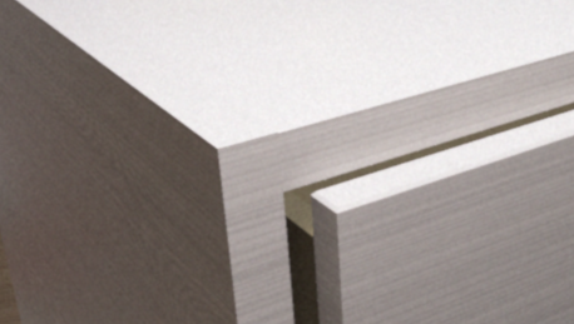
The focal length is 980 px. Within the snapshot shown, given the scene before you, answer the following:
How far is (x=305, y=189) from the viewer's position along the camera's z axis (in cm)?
41.9

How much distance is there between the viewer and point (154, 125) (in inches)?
9.99

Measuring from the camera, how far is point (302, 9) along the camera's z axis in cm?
31.9

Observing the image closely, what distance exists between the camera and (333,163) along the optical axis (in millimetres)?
237

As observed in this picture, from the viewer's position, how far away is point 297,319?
10.60 inches
